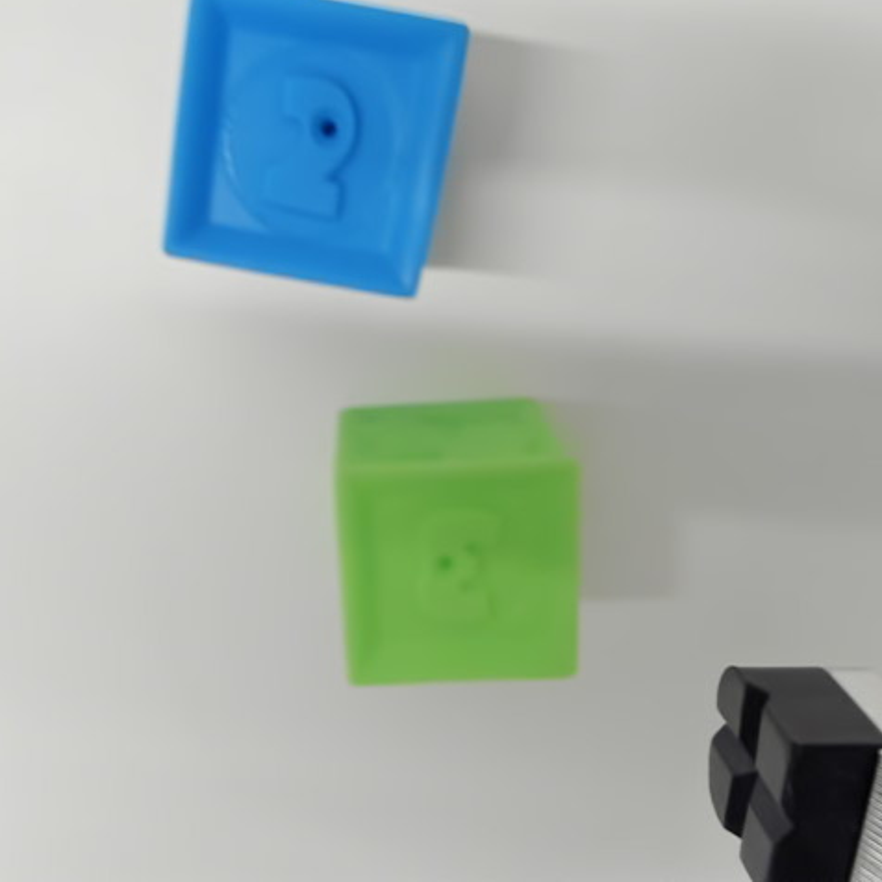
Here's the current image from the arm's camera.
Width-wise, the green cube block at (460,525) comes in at 5.3 centimetres.
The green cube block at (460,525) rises 5.3 centimetres from the work surface.
